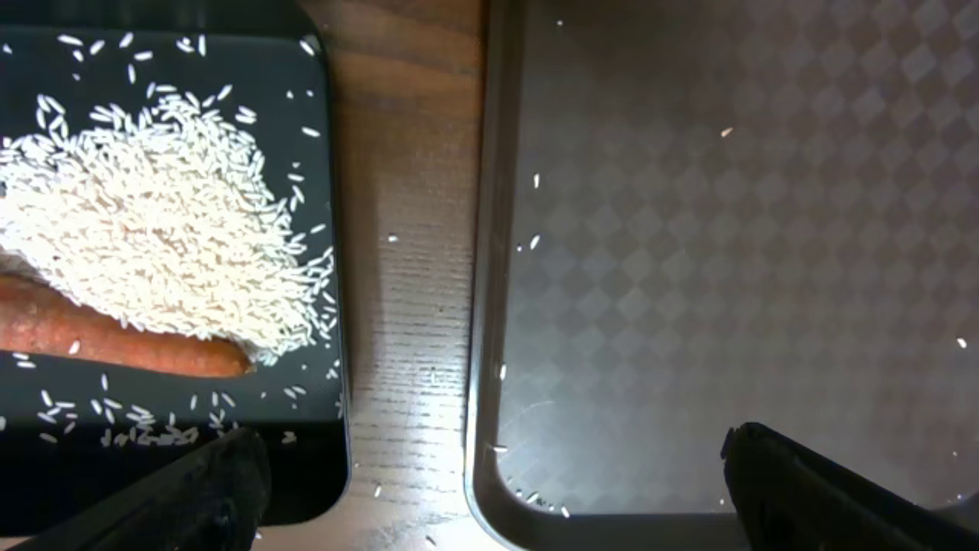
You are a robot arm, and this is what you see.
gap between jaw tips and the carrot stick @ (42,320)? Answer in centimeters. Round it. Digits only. 18
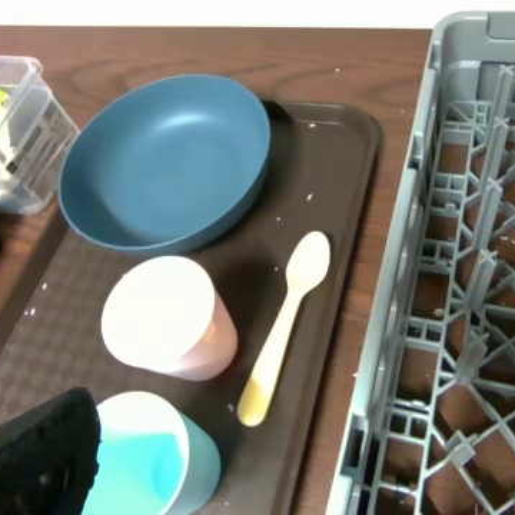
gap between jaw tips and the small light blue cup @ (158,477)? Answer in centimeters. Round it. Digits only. 29
